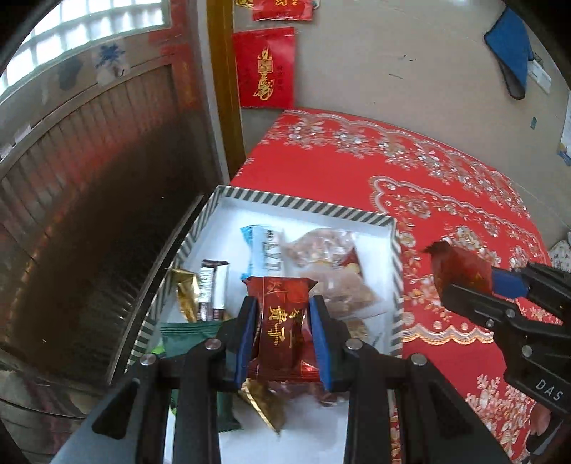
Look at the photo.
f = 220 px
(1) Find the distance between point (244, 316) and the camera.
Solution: Approximately 3.9 inches.
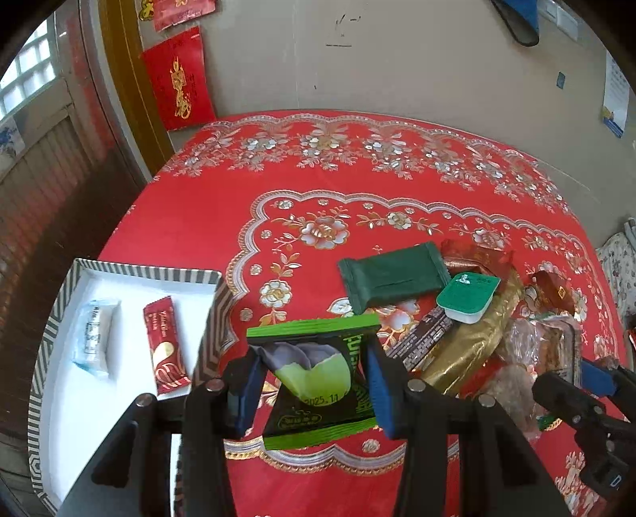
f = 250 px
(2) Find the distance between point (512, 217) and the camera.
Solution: Approximately 10.9 inches.
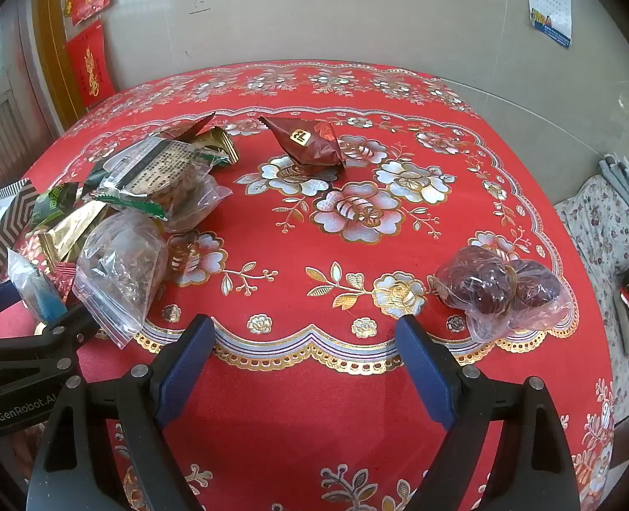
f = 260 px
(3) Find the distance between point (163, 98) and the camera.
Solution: Approximately 12.9 inches.
